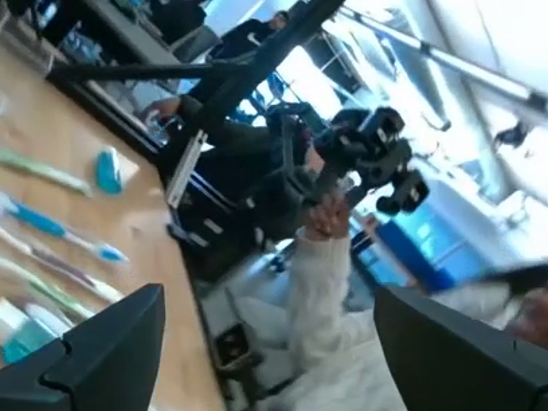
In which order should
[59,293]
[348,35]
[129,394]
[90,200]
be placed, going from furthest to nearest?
[348,35], [90,200], [59,293], [129,394]

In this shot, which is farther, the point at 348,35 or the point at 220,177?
the point at 348,35

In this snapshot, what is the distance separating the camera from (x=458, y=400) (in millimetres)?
77

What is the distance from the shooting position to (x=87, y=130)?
24.38 inches

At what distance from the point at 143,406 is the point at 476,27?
4.462 m

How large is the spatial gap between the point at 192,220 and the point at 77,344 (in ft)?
2.611

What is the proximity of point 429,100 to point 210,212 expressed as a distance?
156.03 inches

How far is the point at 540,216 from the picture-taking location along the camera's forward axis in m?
4.029

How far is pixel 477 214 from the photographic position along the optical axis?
407.8 centimetres

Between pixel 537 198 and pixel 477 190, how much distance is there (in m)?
0.477

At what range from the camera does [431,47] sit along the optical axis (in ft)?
13.972

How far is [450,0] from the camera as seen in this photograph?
3.960 meters

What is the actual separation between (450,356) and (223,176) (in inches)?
35.95

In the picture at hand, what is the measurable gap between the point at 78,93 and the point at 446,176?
4.148 m

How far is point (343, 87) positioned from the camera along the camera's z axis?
4.369m

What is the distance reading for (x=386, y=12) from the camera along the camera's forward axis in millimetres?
4295

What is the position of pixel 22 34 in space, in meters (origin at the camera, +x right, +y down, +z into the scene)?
(-0.375, -0.255, 0.615)

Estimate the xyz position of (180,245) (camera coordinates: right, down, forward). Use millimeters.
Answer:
(-134, 56, 605)

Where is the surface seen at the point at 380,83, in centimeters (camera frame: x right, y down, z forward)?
(101.6, -117.6, 439.5)

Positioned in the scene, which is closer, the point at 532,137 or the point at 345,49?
the point at 532,137

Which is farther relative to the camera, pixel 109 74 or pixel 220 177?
pixel 220 177

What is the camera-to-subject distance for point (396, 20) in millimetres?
4302

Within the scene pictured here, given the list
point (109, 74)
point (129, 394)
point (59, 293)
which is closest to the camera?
point (129, 394)
